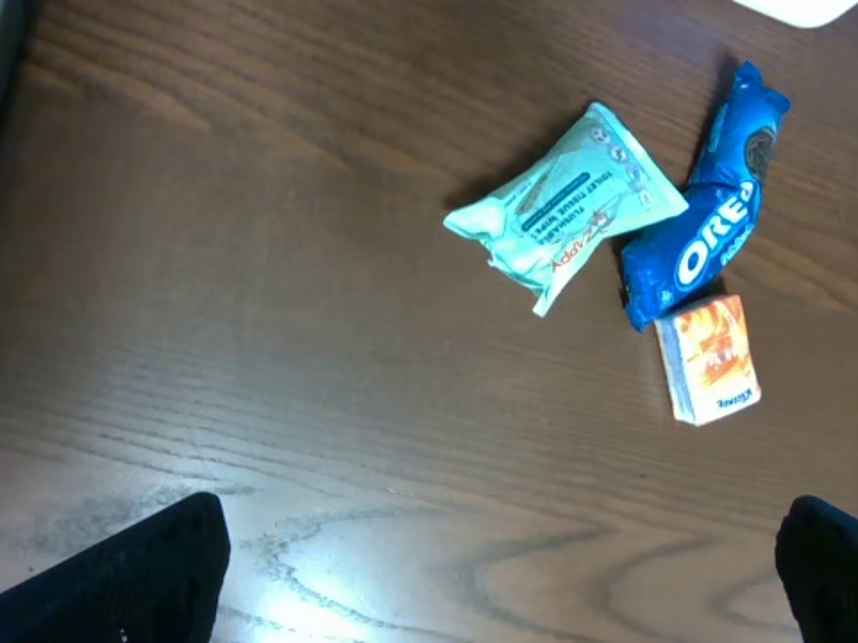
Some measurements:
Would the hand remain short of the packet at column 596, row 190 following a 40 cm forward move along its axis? no
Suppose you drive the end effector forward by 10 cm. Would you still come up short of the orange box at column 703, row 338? yes
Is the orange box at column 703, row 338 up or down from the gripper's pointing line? down
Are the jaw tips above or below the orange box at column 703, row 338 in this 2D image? below
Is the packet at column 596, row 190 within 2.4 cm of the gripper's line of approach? no
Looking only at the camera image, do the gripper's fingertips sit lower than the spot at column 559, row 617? no
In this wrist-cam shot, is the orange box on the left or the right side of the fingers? right
